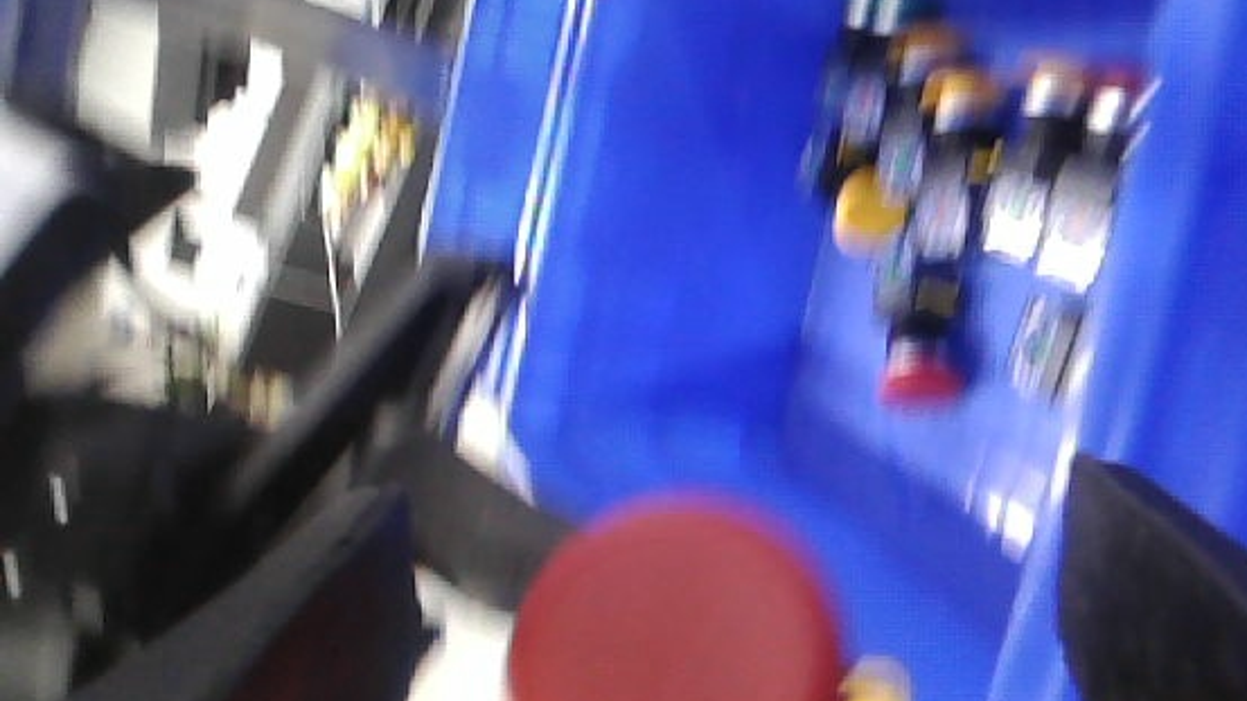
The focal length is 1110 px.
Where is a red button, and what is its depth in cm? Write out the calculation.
Position in the image: (673, 668)
Edges: (510, 660), (839, 660)
Apparent span = 839 - 510 = 329 px
Physical span ≈ 3.5 cm
Depth = focal length · physical span / apparent span = 1110 · 3.5 / 329 = 11.8 cm
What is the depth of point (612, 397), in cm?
59.9
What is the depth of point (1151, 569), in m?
0.094
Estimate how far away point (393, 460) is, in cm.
20.2
